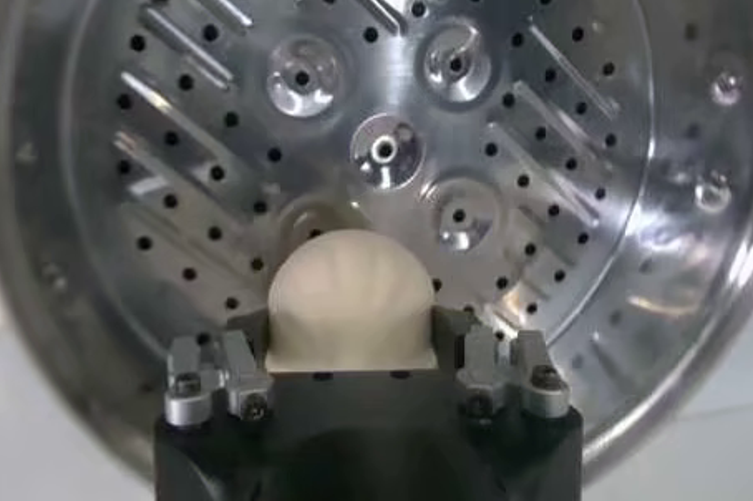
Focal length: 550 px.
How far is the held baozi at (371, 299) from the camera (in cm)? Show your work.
Physical span ≈ 7.1 cm
Endpoints: (268, 301), (434, 298)
Span in the image = √((434 - 268)² + (301 - 298)²) = 166 px
Distance = focal length · physical span / span in the image = 550 · 7.1 / 166 = 23.5 cm
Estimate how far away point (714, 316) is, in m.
0.23
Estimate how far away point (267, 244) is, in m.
0.26
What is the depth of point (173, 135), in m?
0.24
